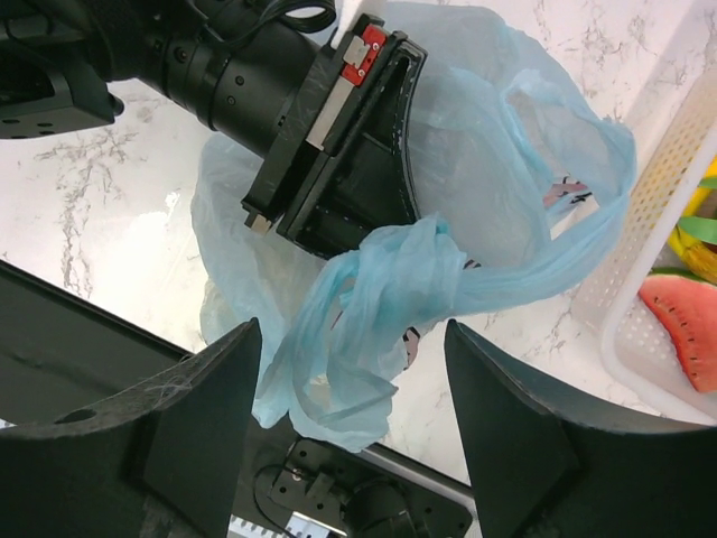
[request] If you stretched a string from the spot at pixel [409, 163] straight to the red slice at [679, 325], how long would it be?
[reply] Approximately 40.4 centimeters.
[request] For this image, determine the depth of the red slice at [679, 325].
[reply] Approximately 43.3 centimeters.
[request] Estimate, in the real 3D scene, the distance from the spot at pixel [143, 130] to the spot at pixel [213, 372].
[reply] ~34.5 centimeters
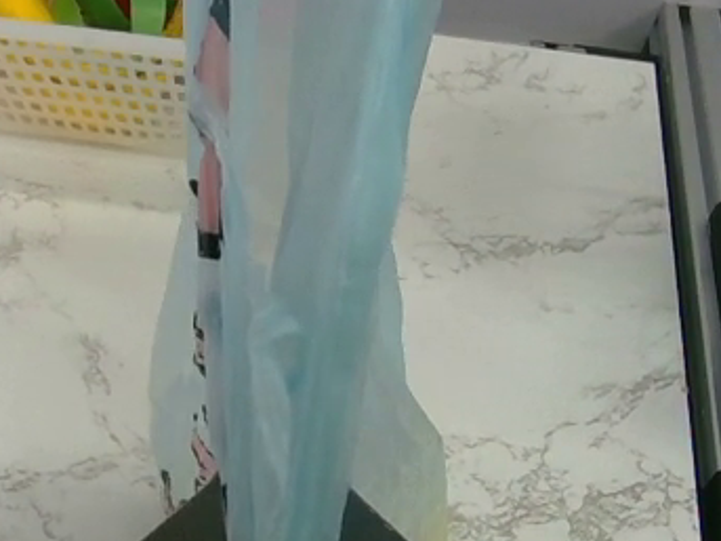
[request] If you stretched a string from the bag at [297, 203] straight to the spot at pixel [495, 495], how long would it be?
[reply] Approximately 32.4 centimeters.
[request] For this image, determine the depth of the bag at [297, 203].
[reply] Approximately 8.1 centimeters.
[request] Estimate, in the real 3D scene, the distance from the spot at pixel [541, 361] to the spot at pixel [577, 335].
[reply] ~2.7 centimeters
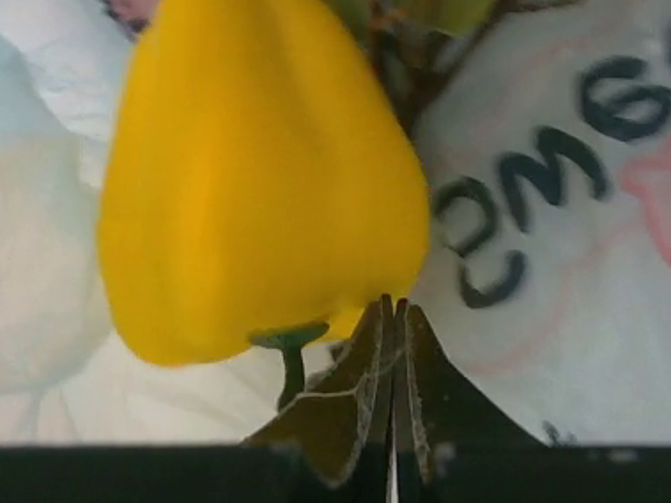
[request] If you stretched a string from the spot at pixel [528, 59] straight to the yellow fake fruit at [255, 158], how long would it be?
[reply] Approximately 8.0 centimeters.
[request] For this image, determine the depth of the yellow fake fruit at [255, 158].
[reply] Approximately 13.6 centimeters.
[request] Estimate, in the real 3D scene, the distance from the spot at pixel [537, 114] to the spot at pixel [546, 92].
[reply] ~0.6 centimeters
